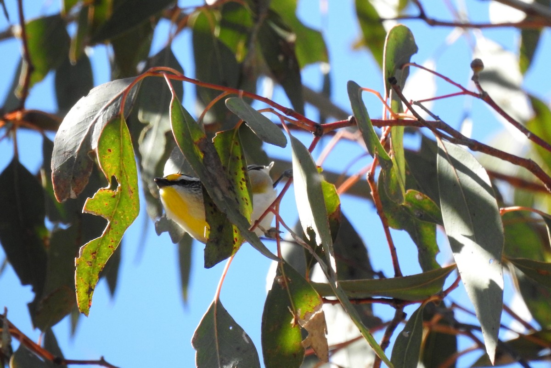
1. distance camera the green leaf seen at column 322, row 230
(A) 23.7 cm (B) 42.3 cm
B
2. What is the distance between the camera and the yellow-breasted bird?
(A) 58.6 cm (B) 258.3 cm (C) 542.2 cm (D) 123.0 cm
A
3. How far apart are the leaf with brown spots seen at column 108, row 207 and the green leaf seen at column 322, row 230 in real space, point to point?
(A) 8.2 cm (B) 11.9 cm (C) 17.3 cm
B
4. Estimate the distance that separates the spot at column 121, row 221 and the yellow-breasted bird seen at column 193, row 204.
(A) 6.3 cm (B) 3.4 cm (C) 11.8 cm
C
